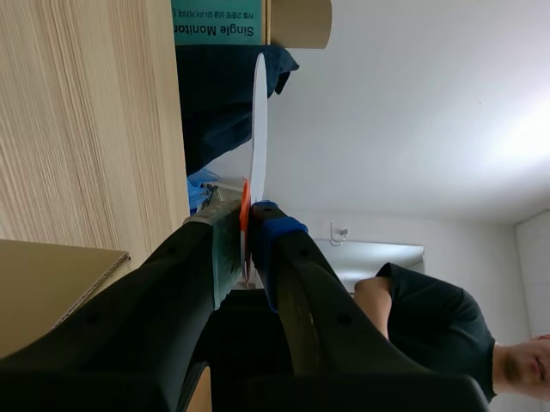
The surface at [516, 84] lies at roughly 1.18 metres from the camera.
The surface at [421, 269] is at a depth of 2.44 metres.
From the camera's viewpoint, the closer of the surface at [483, 252] and the surface at [496, 189] is the surface at [496, 189].
The surface at [137, 255] appears at a camera distance of 0.37 metres.
The surface at [406, 30] lies at roughly 1.05 metres from the camera.
The surface at [201, 176] appears at a camera distance of 2.10 metres.
The actual distance between the surface at [516, 84] and the surface at [406, 30] is close to 0.48 metres.
